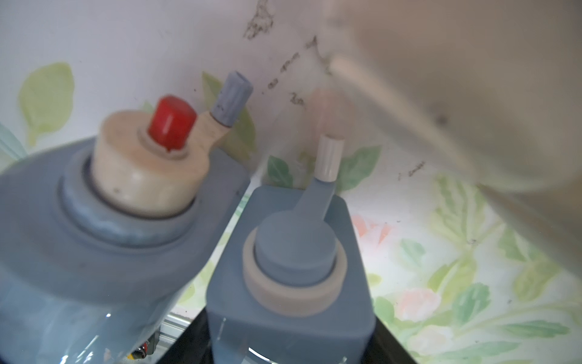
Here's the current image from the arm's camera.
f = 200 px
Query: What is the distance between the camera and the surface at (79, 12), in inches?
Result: 3.7 in.
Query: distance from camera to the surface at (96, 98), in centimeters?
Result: Looks like 11.2 cm.
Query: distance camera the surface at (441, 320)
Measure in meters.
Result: Estimated at 0.166 m.
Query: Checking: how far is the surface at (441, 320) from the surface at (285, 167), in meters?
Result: My estimate is 0.176 m.
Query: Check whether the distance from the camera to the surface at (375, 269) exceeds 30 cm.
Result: no
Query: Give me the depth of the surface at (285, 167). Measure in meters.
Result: Around 0.118 m.
